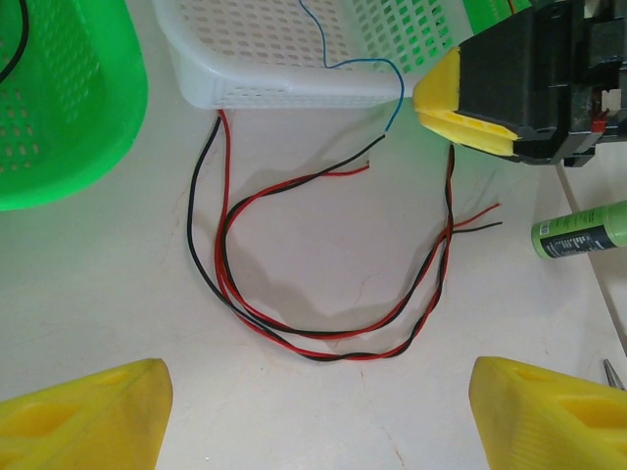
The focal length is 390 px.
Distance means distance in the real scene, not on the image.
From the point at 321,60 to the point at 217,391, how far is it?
302 millimetres

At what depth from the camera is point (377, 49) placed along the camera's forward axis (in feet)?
1.242

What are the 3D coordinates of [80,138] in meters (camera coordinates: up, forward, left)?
(0.044, 0.173, 0.106)

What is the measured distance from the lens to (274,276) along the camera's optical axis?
0.976 ft

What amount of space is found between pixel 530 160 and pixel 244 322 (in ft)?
0.696

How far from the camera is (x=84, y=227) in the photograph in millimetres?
239

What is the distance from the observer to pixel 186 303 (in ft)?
0.854

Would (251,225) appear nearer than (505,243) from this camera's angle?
Yes

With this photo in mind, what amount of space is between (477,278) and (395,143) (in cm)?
17.1

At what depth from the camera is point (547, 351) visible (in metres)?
0.452

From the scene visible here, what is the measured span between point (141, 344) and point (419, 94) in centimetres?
22.7

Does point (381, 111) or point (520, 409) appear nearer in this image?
point (520, 409)

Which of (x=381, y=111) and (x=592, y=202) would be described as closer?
(x=381, y=111)

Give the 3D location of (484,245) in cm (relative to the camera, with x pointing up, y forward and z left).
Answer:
(-1.2, 43.7, -19.4)

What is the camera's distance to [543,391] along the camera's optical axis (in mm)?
72

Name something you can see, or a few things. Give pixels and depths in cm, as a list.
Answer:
- green tube (583, 230): 43.7 cm

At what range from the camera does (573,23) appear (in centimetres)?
17.8

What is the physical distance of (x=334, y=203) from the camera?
1.123 ft
